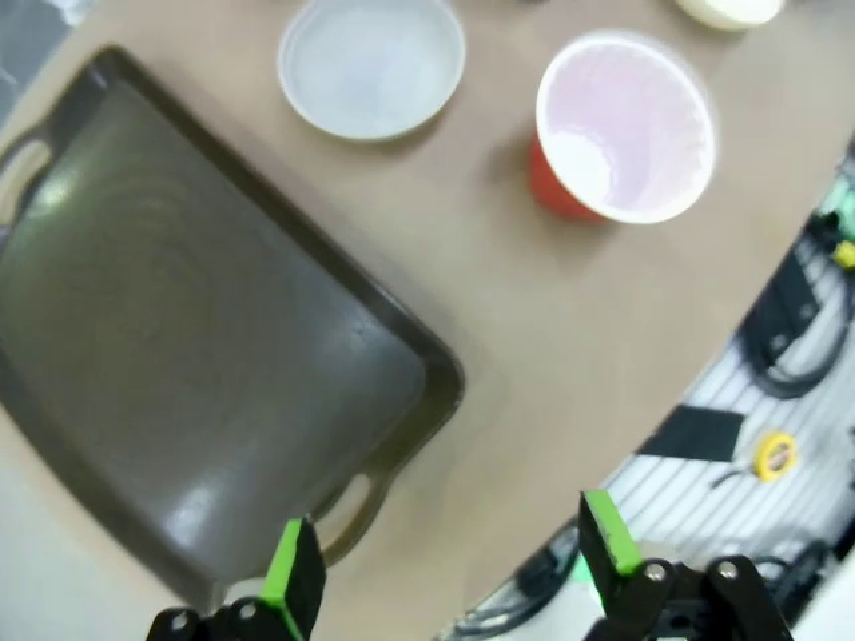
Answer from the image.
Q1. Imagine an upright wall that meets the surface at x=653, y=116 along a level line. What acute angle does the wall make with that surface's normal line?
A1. 70 degrees

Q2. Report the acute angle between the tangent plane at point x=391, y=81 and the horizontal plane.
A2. 16 degrees

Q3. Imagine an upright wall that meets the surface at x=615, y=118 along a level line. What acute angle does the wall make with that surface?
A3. 1 degree

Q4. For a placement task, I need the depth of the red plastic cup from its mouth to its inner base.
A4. 0.105 m

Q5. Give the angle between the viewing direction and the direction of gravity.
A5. 4 degrees

